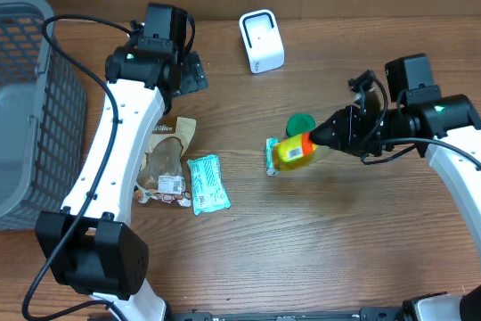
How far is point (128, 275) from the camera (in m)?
0.46
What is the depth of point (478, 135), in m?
0.49
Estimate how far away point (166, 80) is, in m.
0.53
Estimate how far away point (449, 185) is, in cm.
50.5
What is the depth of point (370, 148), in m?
0.66
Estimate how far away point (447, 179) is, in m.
0.51
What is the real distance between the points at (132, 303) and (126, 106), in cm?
26.4
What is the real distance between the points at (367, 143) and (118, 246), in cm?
40.5
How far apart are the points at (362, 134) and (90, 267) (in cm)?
43.0
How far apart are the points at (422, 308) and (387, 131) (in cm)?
29.2
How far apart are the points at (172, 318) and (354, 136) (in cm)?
44.0
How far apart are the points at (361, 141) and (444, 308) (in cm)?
27.3
